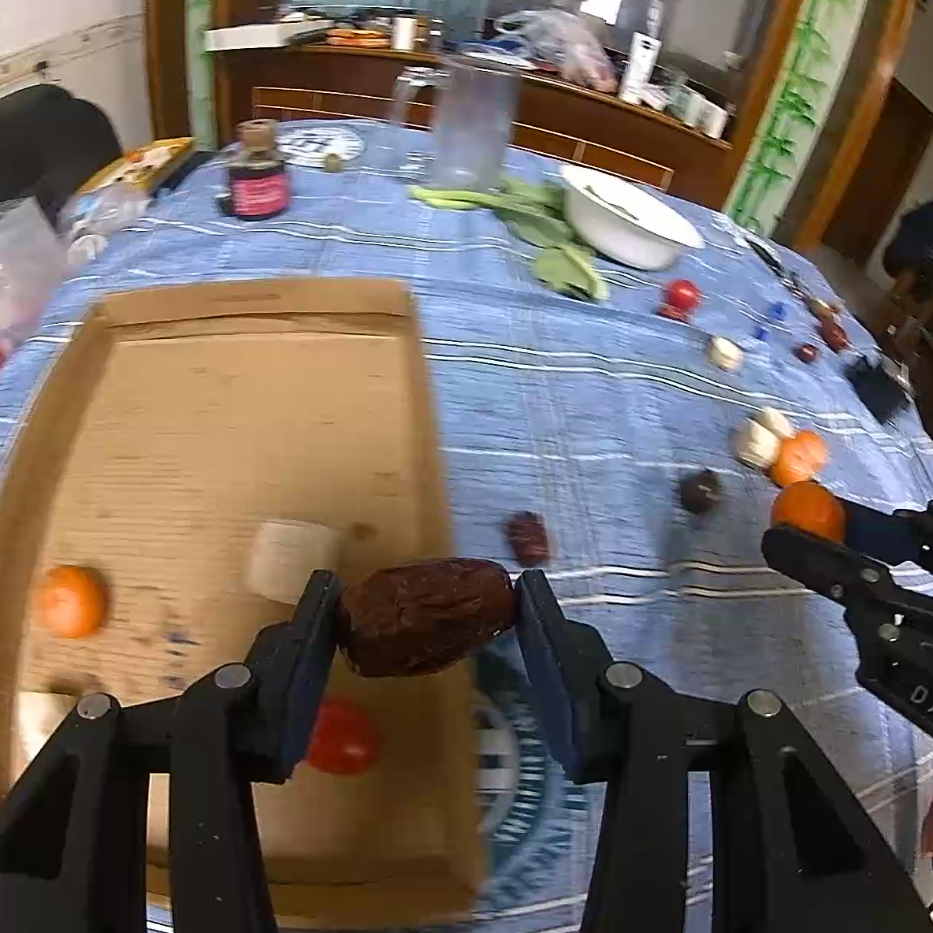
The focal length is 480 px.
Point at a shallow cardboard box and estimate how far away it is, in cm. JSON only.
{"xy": [196, 414], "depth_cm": 24.3}
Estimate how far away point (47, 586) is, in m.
0.149
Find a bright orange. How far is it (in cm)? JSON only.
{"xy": [805, 503], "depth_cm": 13.8}
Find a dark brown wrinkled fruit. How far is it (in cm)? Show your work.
Location: (420, 616)
Opposite edges: (341, 629), (513, 604)
Apparent span = √((513 - 341)² + (629 - 604)²) = 174 px
True span ≈ 3.9 cm
Distance = focal length × true span / apparent span = 480 × 3.9 / 174 = 10.8 cm
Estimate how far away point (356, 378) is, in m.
0.272
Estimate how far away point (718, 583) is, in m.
0.224
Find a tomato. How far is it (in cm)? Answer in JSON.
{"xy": [345, 741], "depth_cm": 14.2}
